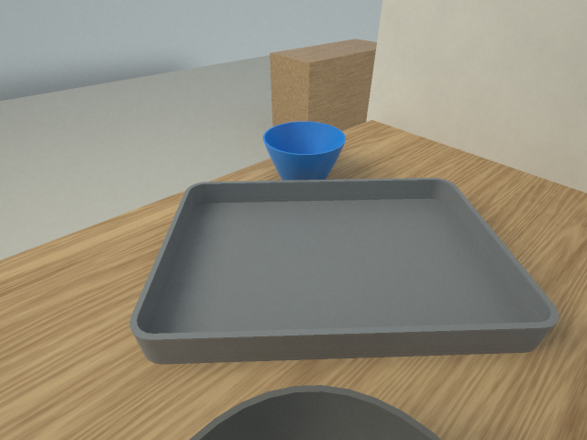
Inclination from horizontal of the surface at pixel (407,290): 0°
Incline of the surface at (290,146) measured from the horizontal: 69°
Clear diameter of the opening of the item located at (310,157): 9.4 cm
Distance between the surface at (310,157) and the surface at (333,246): 10.4 cm
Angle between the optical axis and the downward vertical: 53°
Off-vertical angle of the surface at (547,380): 90°
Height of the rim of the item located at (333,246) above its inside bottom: 2.5 cm
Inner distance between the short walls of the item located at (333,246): 27.6 cm
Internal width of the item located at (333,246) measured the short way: 18.1 cm
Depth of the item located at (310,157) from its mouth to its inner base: 4.8 cm
